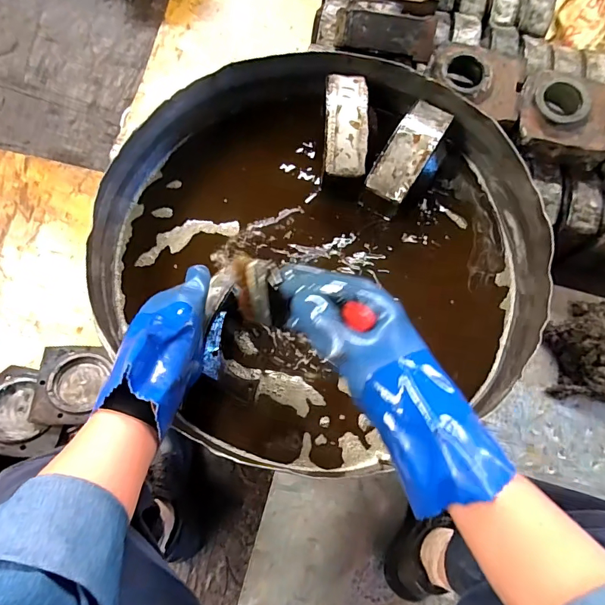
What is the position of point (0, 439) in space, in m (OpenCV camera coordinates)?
(-0.512, 0.232, 0.713)

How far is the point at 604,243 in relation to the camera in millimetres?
790

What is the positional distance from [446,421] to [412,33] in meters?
0.729

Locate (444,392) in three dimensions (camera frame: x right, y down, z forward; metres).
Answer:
(0.112, 0.071, 0.332)

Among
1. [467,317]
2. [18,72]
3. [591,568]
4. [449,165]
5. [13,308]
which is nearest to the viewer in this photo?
[591,568]

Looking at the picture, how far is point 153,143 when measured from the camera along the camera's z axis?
1.901ft

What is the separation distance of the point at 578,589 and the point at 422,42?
82.4 centimetres

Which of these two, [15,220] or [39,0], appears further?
[39,0]

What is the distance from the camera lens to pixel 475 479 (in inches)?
11.56

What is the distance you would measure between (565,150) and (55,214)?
1.031 meters

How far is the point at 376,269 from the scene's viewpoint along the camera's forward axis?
1.948 ft

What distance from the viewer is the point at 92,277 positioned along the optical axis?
0.500m

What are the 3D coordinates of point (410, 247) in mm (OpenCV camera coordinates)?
(154, -79, 603)

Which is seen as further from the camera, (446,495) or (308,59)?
(308,59)

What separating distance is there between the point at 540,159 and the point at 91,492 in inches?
35.12

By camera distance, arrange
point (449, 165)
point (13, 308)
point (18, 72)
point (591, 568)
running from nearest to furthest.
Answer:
point (591, 568), point (449, 165), point (13, 308), point (18, 72)

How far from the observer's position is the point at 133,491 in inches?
13.41

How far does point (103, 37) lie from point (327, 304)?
43.24 inches

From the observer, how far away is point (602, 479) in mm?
770

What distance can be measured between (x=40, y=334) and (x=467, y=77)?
38.80 inches

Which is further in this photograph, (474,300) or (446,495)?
(474,300)

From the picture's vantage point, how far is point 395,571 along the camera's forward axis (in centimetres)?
67.4

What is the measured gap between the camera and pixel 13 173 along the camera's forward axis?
3.078ft
